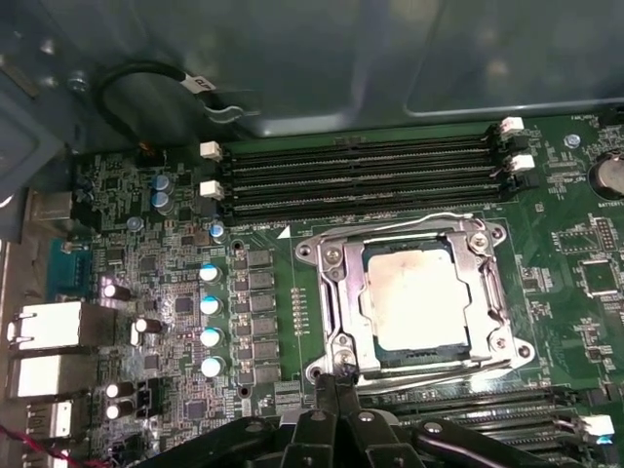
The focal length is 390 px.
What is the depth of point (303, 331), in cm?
17.8
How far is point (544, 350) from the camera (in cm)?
17.6
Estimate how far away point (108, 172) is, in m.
0.199
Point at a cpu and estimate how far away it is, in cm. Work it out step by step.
Location: (418, 297)
Edges: (364, 305), (468, 294)
Apparent size = √((468 − 364)² + (305 − 294)²) = 105 px
Physical size ≈ 4.8 cm
Depth = focal length × physical size / apparent size = 390 × 4.8 / 105 = 17.8 cm
